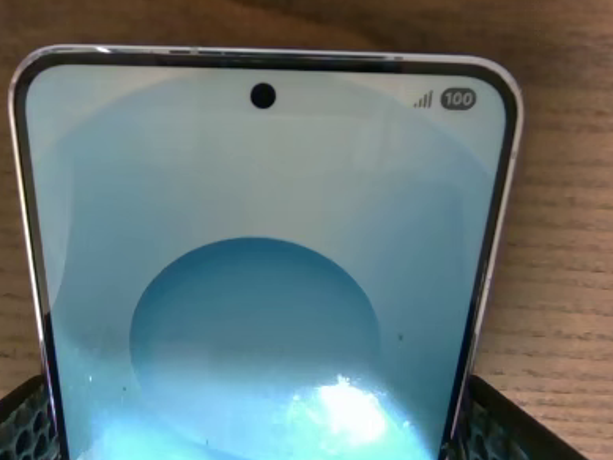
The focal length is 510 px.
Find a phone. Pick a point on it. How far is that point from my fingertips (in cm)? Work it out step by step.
Where the fingertips would meet: at (241, 410), depth ≈ 9.5 cm
Phone: at (265, 188), depth ≈ 7.1 cm
Ahead = object depth − fingertip depth = 7.1 − 9.5 = -2.4 cm
Right of the fingertips ≈ 0.4 cm
Down from the fingertips ≈ -3.9 cm
Distance = √(ahead² + right² + down²) = √((-2.4)² + 0.4² + (-3.9)²) = 4.6 cm
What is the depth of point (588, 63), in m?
0.074
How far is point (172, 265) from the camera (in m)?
0.076
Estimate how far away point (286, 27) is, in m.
0.073
